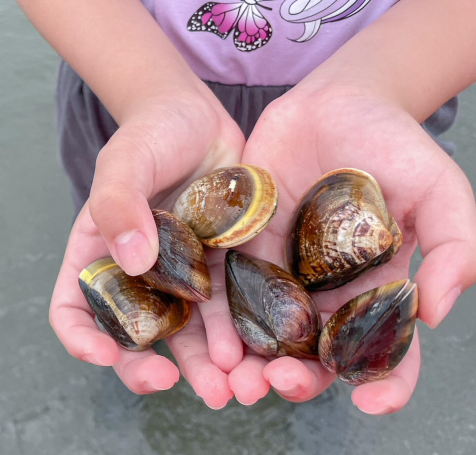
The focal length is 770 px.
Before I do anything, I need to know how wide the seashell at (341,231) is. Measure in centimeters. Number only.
3.7
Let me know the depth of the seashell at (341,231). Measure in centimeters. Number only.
22.0
